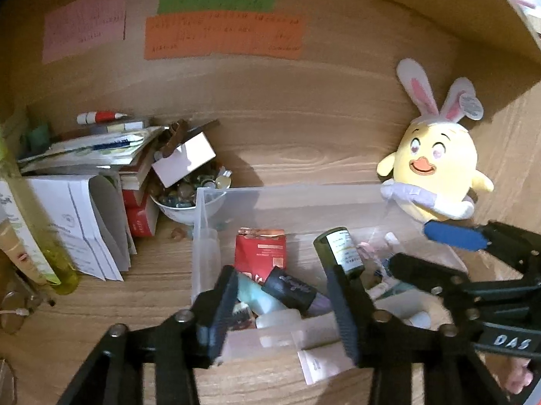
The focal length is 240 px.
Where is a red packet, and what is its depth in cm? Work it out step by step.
Position in the image: (259, 248)
Edges: (234, 254), (286, 256)
Span in pixels = √((286 - 234)² + (256 - 254)²) = 52 px
Actual span ≈ 5.4 cm
Distance from the camera = focal length × actual span / span in pixels = 240 × 5.4 / 52 = 24.9 cm
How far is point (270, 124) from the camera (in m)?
0.326
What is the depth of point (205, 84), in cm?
26.3
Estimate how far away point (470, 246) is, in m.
0.144
